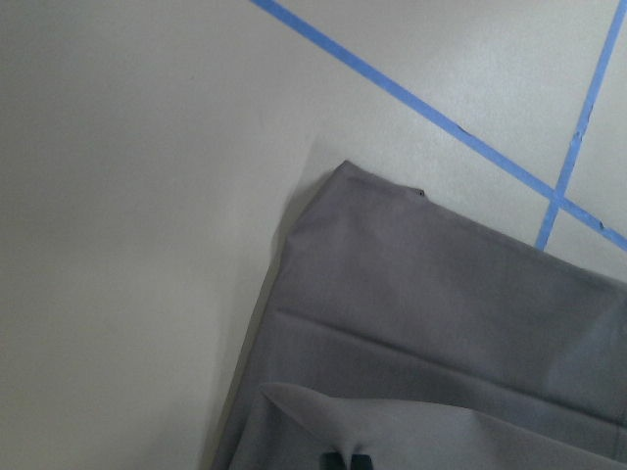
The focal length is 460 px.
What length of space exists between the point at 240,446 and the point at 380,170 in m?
0.20

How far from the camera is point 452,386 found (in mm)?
320

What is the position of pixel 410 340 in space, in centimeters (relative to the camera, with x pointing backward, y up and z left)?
(-31.5, -7.1, -6.7)

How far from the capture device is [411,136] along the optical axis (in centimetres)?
33.3

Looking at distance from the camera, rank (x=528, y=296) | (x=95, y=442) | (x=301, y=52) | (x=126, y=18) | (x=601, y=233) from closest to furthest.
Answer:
(x=95, y=442)
(x=126, y=18)
(x=301, y=52)
(x=528, y=296)
(x=601, y=233)

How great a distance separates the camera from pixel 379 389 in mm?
305

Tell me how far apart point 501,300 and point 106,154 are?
288mm

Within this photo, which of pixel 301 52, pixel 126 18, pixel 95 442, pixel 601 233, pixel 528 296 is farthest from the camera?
pixel 601 233

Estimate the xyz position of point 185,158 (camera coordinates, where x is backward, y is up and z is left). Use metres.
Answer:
(-0.285, 0.050, 0.080)

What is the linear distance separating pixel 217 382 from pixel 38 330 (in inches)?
4.11

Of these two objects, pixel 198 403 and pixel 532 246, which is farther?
pixel 532 246

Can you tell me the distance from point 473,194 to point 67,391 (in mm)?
298

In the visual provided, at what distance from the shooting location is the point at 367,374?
30.3 cm

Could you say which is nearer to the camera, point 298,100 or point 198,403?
point 198,403

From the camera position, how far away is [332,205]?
1.005ft

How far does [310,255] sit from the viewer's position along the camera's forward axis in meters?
0.30

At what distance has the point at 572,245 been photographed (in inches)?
14.36

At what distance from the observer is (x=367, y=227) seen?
0.31 metres

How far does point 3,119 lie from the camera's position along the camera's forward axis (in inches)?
10.16

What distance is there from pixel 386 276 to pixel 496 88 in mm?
178

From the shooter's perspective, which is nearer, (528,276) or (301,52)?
(301,52)

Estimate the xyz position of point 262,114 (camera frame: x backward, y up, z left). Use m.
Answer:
(-0.302, 0.082, 0.034)

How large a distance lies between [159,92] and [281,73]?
0.266 ft
